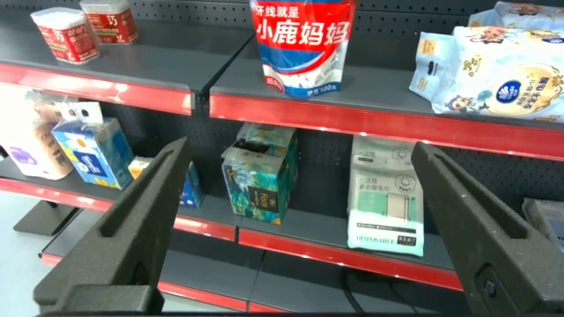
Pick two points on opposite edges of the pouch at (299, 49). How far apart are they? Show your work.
True span ≈ 12.8 cm
Edge pixels: (259, 49), (346, 49)
Apparent span = 346 − 259 = 87 px
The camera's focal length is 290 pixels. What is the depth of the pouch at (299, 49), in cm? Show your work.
Depth = focal length × true span ÷ apparent span = 290 × 12.8 ÷ 87 = 42.7 cm
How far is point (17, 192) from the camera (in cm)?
82.3
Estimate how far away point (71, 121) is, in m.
0.723
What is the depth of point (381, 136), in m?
0.436
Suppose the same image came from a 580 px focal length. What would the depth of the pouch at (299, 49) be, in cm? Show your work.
Depth = focal length × true span ÷ apparent span = 580 × 12.8 ÷ 87 = 85.3 cm
